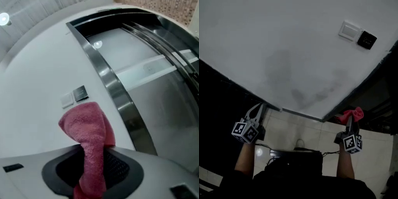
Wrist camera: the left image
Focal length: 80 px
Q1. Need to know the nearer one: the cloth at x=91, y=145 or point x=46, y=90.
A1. the cloth at x=91, y=145

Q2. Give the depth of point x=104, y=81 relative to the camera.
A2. 0.427 m

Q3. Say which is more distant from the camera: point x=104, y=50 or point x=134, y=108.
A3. point x=104, y=50

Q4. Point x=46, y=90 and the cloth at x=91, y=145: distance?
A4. 0.636 m

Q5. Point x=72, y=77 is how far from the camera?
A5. 0.521 m

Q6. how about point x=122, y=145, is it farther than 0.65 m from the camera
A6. no

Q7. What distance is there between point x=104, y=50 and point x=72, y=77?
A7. 0.607 m

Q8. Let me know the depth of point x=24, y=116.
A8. 0.487 m

